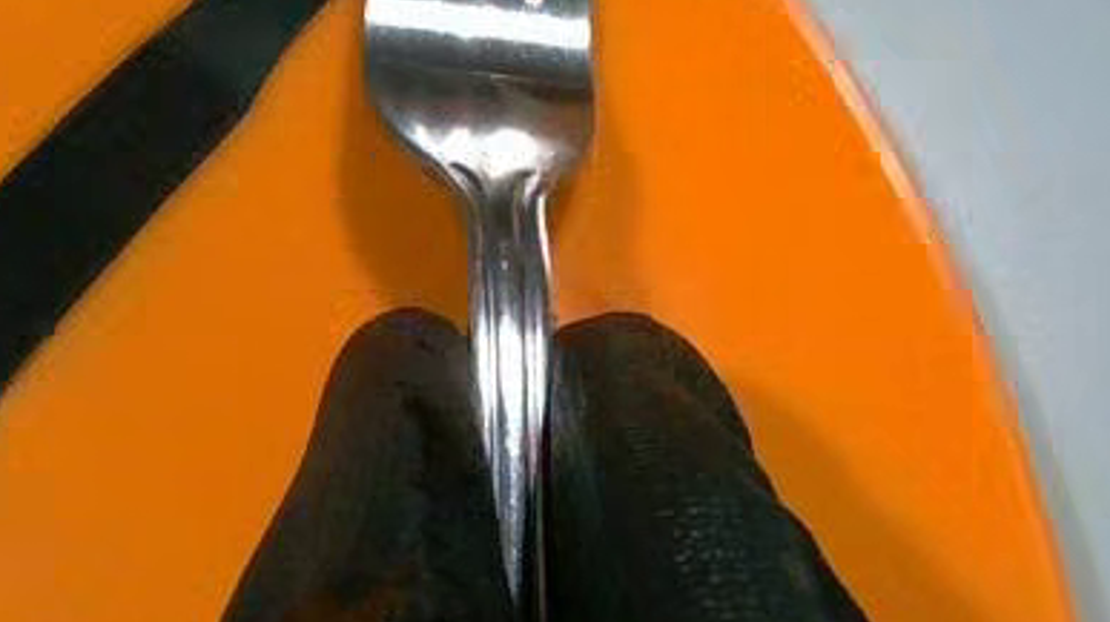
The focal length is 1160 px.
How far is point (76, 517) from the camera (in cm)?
12.0
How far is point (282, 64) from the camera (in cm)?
13.0
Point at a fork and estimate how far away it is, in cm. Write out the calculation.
Position in the image: (474, 61)
Edge pixels: (402, 140), (585, 146)
Size in the image = sqrt((585 - 402)**2 + (146 - 140)**2) = 183 px
Real size ~ 1.8 cm
Distance = focal length * real size / size in the image = 1160 * 1.8 / 183 = 11.4 cm
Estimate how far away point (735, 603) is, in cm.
6.2
